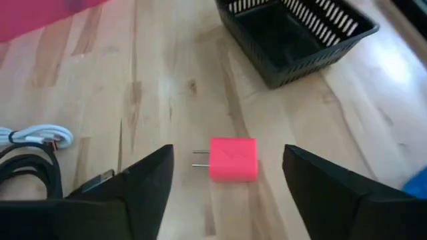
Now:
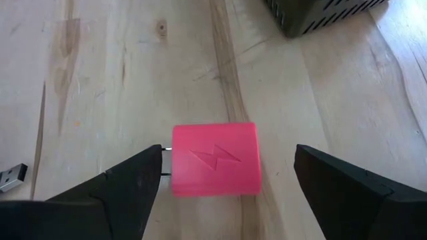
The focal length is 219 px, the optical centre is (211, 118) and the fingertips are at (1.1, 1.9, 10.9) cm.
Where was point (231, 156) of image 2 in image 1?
[241, 154]
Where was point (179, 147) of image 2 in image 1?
[214, 148]
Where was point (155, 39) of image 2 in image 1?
[189, 91]
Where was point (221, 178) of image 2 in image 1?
[236, 165]
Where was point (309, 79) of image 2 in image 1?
[286, 113]
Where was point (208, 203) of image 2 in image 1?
[228, 189]
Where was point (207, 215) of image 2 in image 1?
[228, 196]
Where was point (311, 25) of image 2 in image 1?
[283, 81]
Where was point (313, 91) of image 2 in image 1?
[289, 120]
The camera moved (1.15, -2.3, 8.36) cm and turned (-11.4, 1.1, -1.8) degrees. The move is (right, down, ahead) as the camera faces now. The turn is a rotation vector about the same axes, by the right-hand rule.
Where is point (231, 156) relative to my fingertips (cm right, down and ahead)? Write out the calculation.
In image 1: (241, 154)
Lens distortion: small
With the camera's turn undone = (241, 154) rotated by (11.4, -1.1, 1.8) degrees = (236, 111)
Parallax in y = 111 − 156 = -45 px
Pixels from centre = 111 − 118 = -7 px
Depth = (focal length × move down − pixels from centre × move ahead) / parallax = (219 × (-2.3) − (-7) × 8.36) / (-45) = (-503.7 − (-58.52)) / (-45) = -445.18 / (-45) = 9.9 cm
Right of the camera = (x − centre x) × depth / focal length = (231 − 211) × 9.9 / 219 = 0.9 cm
Down from the camera = (y − centre y) × depth / focal length = (156 − 118) × 9.9 / 219 = 1.7 cm
Offset = (right, down, depth) − fingertips = (0.9, 1.7, 9.9) − (1.1, 1.9, 10.9) = (-0.2, -0.2, -1.0) cm
If I closed now, would that point be between the fingertips? yes
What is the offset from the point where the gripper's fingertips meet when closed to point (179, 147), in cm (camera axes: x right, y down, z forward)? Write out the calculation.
In image 1: (214, 148)
Lens distortion: small
With the camera's turn undone = (214, 148) rotated by (11.4, -1.1, 1.8) degrees = (210, 104)
Parallax in y = 104 − 147 = -43 px
Pixels from centre = 104 − 118 = -14 px
Depth = (focal length × move down − pixels from centre × move ahead) / parallax = (219 × (-2.3) − (-14) × 8.36) / (-43) = (-503.7 − (-117.04)) / (-43) = -386.66 / (-43) = 9.0 cm
Right of the camera = (x − centre x) × depth / focal length = (179 − 211) × 9.0 / 219 = -1.3 cm
Down from the camera = (y − centre y) × depth / focal length = (147 − 118) × 9.0 / 219 = 1.2 cm
Offset = (right, down, depth) − fingertips = (-1.3, 1.2, 9.0) − (1.1, 1.9, 10.9) = (-2.4, -0.7, -1.9) cm
If I closed now, would that point be between the fingertips? maybe
